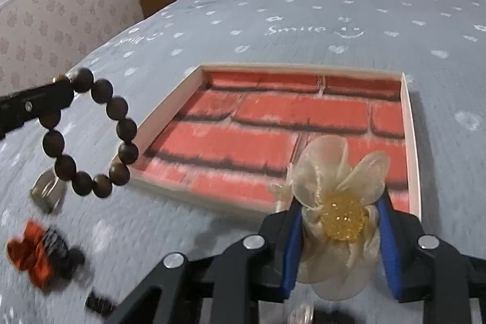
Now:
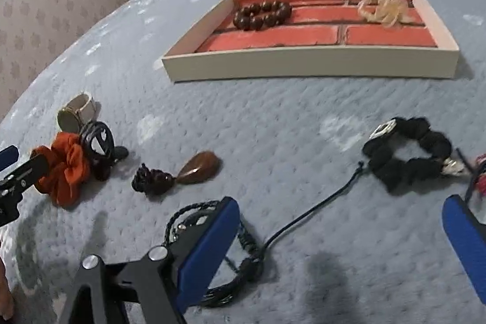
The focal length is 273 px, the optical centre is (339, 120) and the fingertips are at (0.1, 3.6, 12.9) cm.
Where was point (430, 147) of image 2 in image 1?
out of view
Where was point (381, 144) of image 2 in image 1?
out of view
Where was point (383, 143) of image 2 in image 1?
out of view
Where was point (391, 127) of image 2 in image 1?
[307, 319]
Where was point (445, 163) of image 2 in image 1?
out of view
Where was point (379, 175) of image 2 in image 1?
out of view
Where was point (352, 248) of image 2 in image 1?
out of view
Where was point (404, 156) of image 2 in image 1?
out of view
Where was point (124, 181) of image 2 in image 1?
[82, 290]
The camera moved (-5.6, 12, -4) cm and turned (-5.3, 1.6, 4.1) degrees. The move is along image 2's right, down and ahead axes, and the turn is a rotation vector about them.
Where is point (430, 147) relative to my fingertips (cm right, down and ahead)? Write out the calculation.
In image 1: out of view, so can't triangulate
Estimated depth ≈ 18.8 cm
Right of the camera ≈ 6.5 cm
Down from the camera ≈ 1.9 cm
Offset = (right, down, depth) − fingertips = (6.5, 1.9, 18.8) − (0.1, 3.6, 12.9) = (6.4, -1.7, 5.9) cm
Between the fingers? no
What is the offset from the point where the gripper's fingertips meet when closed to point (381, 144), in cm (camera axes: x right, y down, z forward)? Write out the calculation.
In image 1: out of view, so can't triangulate
Estimated depth ≈ 19.1 cm
Right of the camera = (x − centre x) × depth / focal length = (381 − 339) × 19.1 / 273 = 2.9 cm
Down from the camera = (y − centre y) × depth / focal length = (144 − 120) × 19.1 / 273 = 1.7 cm
Offset = (right, down, depth) − fingertips = (2.9, 1.7, 19.1) − (0.1, 3.6, 12.9) = (2.8, -1.9, 6.2) cm
Between the fingers? no
